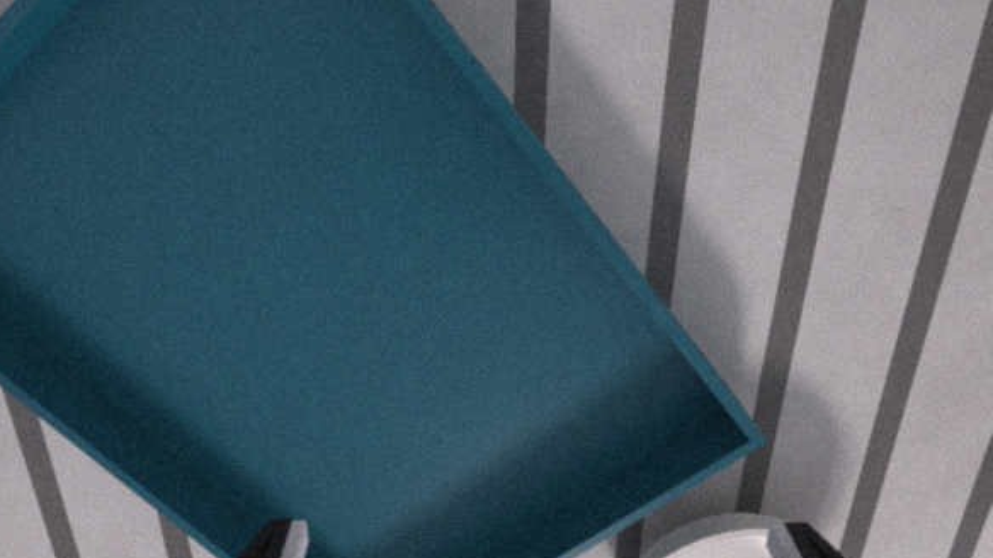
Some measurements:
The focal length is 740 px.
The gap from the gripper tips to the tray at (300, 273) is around 131 mm.
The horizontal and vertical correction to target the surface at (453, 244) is 17 mm to the left and 8 mm up.
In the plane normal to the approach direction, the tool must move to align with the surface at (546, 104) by 10 mm to the right and 49 mm up.
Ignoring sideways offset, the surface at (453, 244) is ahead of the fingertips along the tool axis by 116 mm.
